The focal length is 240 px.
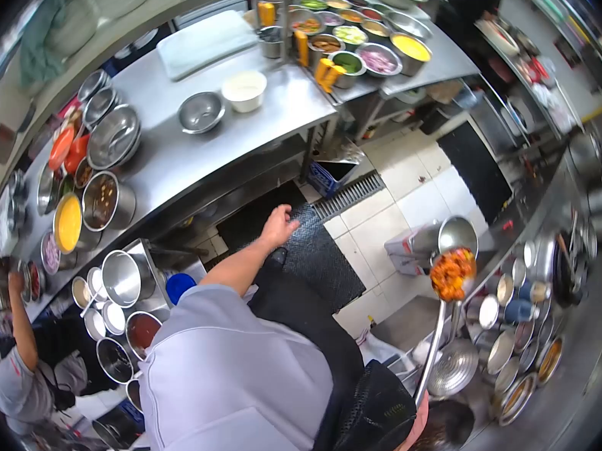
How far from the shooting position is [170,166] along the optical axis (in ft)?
2.157

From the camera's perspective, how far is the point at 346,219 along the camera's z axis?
152.9cm

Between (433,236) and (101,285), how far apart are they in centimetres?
147.6

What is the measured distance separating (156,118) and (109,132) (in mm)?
190

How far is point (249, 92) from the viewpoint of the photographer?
0.633 meters

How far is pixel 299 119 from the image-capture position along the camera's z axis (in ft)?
2.255

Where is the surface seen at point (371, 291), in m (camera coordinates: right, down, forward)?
(0.466, 0.437, 1.461)

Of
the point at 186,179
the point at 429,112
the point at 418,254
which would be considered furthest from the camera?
the point at 429,112

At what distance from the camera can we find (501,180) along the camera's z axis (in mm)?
1619

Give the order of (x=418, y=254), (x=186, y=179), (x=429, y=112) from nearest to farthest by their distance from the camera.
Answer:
(x=186, y=179) < (x=418, y=254) < (x=429, y=112)

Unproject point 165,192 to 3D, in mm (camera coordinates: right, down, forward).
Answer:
(-425, -105, 649)

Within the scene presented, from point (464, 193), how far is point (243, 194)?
1727mm

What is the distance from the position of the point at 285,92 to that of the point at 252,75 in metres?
0.137

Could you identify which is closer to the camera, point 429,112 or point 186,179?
point 186,179

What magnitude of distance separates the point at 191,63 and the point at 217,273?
0.776m

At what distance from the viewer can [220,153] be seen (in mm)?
678

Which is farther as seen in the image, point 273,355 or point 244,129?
point 244,129

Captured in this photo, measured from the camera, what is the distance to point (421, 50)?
64.5cm

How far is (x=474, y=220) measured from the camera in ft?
5.127

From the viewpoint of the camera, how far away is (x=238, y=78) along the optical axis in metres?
0.645

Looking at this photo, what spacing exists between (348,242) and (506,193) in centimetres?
173.1

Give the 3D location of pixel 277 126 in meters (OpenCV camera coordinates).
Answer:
(-0.074, -0.308, 0.686)
